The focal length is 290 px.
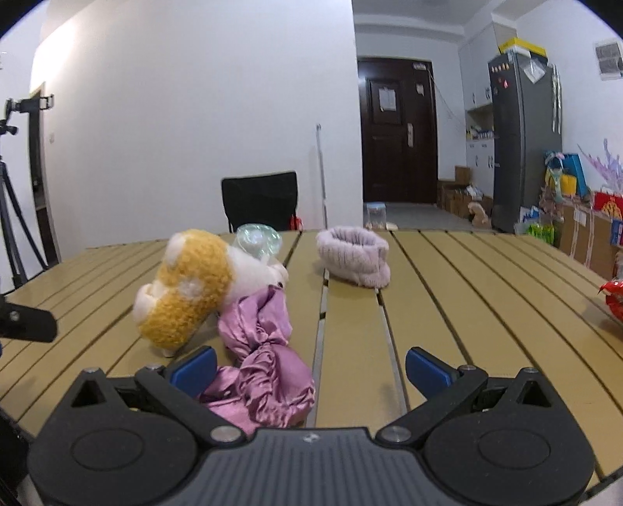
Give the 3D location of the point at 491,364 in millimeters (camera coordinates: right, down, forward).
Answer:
(139, 65, 188)

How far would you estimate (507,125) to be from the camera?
6.312ft

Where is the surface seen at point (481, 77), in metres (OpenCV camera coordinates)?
(2.084, -2.527, 2.456)

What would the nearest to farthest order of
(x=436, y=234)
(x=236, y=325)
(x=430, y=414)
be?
(x=430, y=414) → (x=236, y=325) → (x=436, y=234)

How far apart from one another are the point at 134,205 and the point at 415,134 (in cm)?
350.7

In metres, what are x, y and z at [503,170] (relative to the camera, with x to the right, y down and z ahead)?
(1.835, -1.065, 2.200)

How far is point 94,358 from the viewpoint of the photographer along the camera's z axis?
0.214 m

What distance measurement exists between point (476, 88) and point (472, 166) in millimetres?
1117

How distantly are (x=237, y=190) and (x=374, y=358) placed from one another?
1.212 m

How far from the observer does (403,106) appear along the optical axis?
3310 mm

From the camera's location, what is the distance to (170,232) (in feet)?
6.159

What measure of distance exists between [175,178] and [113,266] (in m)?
1.511

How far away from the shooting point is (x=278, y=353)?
16.4 centimetres

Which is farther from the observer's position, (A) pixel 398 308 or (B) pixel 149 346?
(A) pixel 398 308

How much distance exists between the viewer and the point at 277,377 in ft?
0.493

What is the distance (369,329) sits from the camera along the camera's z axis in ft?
0.822

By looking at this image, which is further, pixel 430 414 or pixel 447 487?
pixel 430 414

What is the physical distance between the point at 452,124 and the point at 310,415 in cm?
435.5

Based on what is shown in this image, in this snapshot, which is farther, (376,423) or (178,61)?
(178,61)

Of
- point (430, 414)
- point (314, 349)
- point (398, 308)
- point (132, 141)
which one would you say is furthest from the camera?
point (132, 141)

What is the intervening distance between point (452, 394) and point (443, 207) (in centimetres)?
399.6

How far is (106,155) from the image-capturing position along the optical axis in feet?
5.474

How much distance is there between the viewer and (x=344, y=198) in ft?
5.533
